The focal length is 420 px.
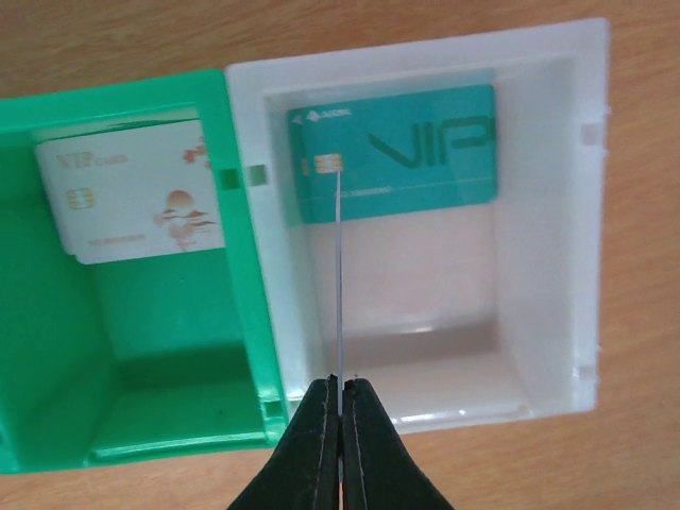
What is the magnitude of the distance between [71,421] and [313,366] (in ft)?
0.410

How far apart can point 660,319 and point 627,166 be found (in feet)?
0.305

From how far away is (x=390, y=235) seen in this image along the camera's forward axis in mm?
222

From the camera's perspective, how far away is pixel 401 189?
19.5 centimetres

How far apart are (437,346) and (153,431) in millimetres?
158

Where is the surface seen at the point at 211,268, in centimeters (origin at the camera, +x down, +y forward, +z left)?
(0.9, 22.6, 6.7)

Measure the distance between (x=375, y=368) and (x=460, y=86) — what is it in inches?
6.09

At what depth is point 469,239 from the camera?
0.732 ft

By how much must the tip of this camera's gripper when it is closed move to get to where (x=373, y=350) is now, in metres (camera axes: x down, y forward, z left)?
(0.023, 0.145, -0.020)

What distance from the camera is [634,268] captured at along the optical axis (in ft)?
0.754

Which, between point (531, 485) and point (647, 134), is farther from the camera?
point (531, 485)

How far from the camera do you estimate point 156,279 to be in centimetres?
22.7

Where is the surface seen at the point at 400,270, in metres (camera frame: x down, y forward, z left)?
(0.010, 0.227, -0.034)

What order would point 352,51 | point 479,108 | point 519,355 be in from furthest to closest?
point 519,355, point 479,108, point 352,51

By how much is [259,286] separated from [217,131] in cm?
5.4

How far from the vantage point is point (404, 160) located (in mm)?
191

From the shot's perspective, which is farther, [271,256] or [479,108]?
[479,108]

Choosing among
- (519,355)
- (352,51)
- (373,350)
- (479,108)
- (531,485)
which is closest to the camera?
(352,51)

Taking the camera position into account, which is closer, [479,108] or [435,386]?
[479,108]

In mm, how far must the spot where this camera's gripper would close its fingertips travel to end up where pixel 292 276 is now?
61

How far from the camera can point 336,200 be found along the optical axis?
0.640ft

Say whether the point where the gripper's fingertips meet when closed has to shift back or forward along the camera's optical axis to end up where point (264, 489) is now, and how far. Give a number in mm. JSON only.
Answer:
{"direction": "back", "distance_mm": 42}

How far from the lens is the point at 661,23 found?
19.8 cm

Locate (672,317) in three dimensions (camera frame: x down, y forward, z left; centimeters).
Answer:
(3.7, 23.7, -19.2)

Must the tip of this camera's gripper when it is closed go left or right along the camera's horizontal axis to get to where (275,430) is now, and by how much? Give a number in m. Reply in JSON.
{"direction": "left", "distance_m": 0.025}

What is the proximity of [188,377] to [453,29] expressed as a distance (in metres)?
0.234

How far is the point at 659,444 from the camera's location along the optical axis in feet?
0.852
